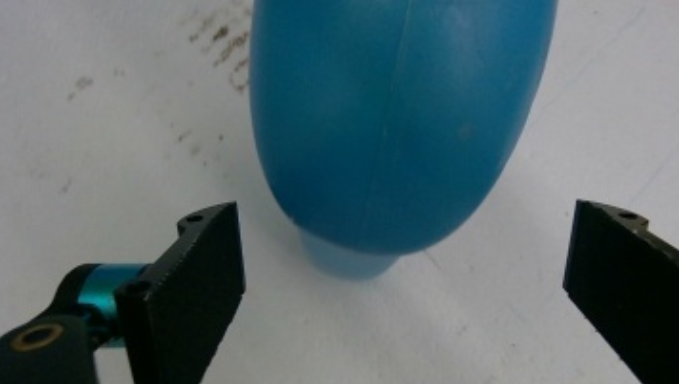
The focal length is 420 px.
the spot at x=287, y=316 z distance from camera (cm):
20.9
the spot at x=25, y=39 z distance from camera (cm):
24.2
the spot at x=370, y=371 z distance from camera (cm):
20.4
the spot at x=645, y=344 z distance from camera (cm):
7.5
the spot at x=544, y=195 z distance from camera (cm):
22.8
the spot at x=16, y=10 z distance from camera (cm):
24.6
